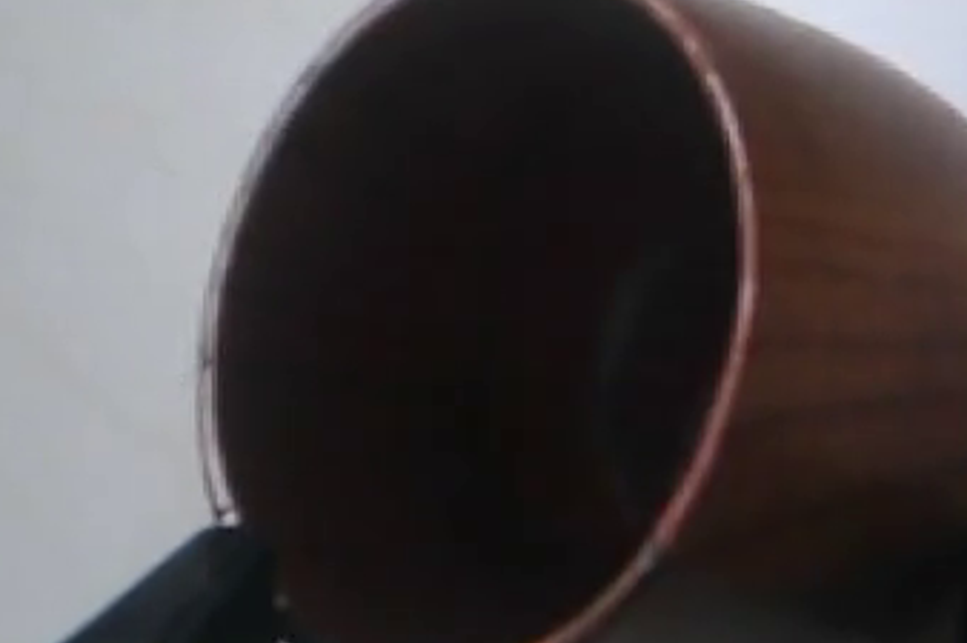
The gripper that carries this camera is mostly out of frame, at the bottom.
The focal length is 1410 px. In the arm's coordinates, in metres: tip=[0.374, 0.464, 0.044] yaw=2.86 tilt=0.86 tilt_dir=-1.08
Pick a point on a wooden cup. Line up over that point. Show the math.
Wooden cup: pixel (642, 335)
Spot straight below the gripper: (626, 628)
Error right in the image ≈ -0.032 m
Error up in the image ≈ 0.035 m
Image right, in the arm's axes = (cos(yaw), sin(yaw)) = (cos(2.86), sin(2.86)) = (-0.961, 0.278)
Image up, in the arm's axes = (-sin(yaw), cos(yaw)) = (-0.278, -0.961)
Move = error right × image right + error up × image up = -0.032 × (-0.961, 0.278) + 0.035 × (-0.278, -0.961) = (0.021, -0.043) m
Target = tip + move = (0.374, 0.464) + (0.021, -0.043) = (0.395, 0.421) m
Distance to move = √(0.021² + (-0.043)²) = 0.048 m
Lined up before the move (within 0.02 m)? 0.048 ≥ 0.02, so no
